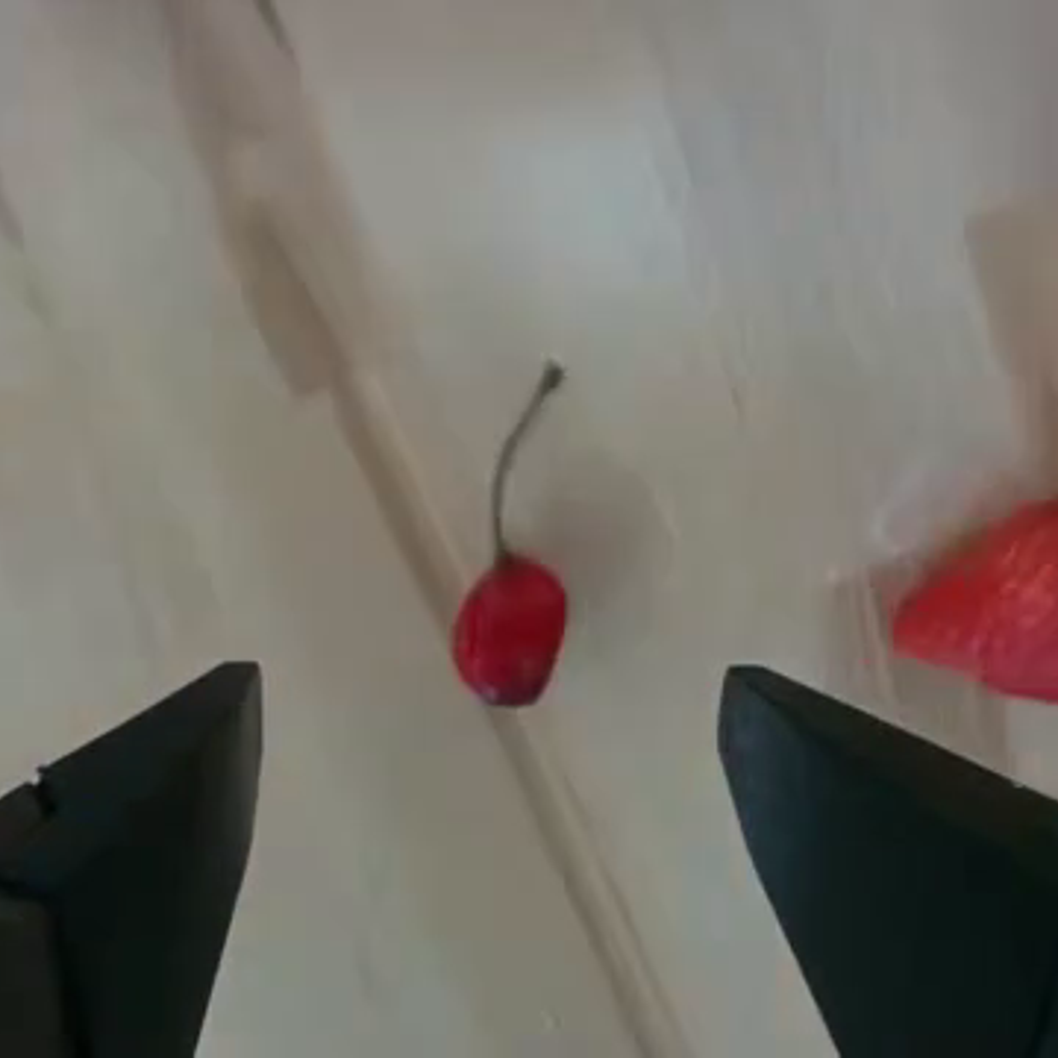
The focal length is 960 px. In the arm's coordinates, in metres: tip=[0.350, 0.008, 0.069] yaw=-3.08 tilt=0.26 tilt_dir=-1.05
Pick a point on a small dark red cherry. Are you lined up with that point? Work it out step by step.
Small dark red cherry: at (509, 624)
Spot straight below the gripper: (505, 618)
Gap right in the image ≈ 0.001 m
Gap up in the image ≈ -0.001 m
Image right, in the arm's axes = (cos(yaw), sin(yaw)) = (cos(-3.08), sin(-3.08)) = (-0.998, -0.062)
Image up, in the arm's axes = (-sin(yaw), cos(yaw)) = (0.062, -0.998)
Move = gap right * image right + gap up * image up = 0.001 * (-0.998, -0.062) + (-0.001) * (0.062, -0.998) = (-0.001, 0.001) m
New position = tip + move = (0.350, 0.008) + (-0.001, 0.001) = (0.349, 0.009) m
Distance to move = sqrt((-0.001)^2 + 0.001^2) = 0.001 m
Lined up (within 0.02 m)? 0.001 < 0.02, so yes
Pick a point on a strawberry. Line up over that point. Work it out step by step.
Strawberry: at (1053, 601)
Spot straight below the gripper: (505, 618)
Gap right in the image ≈ 0.080 m
Gap up in the image ≈ 0.006 m
Image right, in the arm's axes = (cos(yaw), sin(yaw)) = (cos(-3.08), sin(-3.08)) = (-0.998, -0.062)
Image up, in the arm's axes = (-sin(yaw), cos(yaw)) = (0.062, -0.998)
Move = gap right * image right + gap up * image up = 0.080 * (-0.998, -0.062) + 0.006 * (0.062, -0.998) = (-0.079, -0.011) m
New position = tip + move = (0.350, 0.008) + (-0.079, -0.011) = (0.271, -0.003) m
Distance to move = sqrt((-0.079)^2 + (-0.011)^2) = 0.080 m
Lined up before moving (within 0.02 m)? 0.080 >= 0.02, so no
